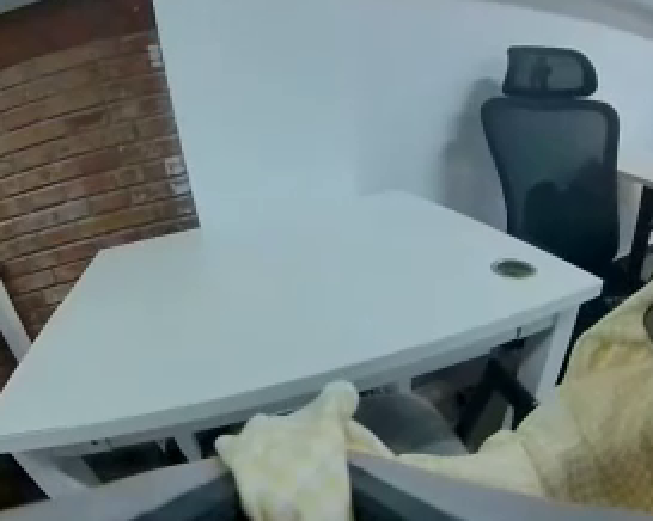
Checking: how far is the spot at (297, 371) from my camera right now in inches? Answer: Estimated at 14.1 inches.
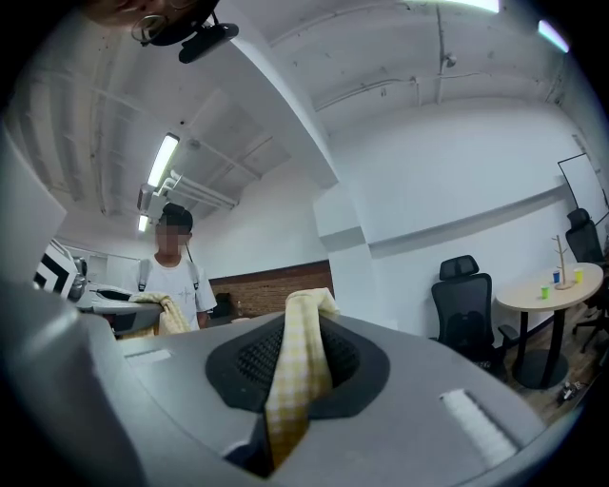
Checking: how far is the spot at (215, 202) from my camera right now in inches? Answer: Estimated at 94.4 inches.
